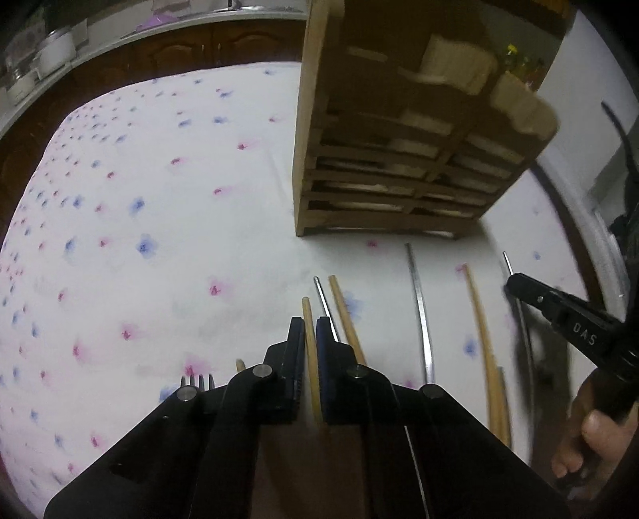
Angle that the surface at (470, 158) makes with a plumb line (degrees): 0 deg
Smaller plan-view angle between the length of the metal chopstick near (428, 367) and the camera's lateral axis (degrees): 86 deg
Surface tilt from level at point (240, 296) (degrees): 0 deg
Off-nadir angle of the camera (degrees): 29 deg
